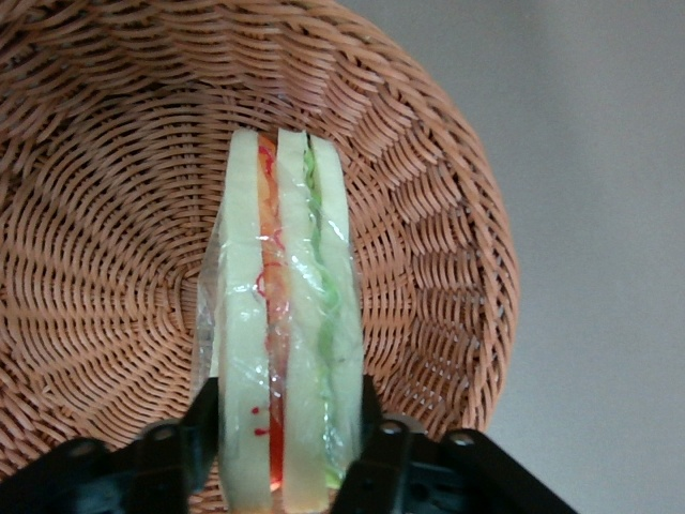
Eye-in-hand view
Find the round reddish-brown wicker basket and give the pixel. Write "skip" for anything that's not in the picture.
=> (97, 278)
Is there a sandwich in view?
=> Yes.
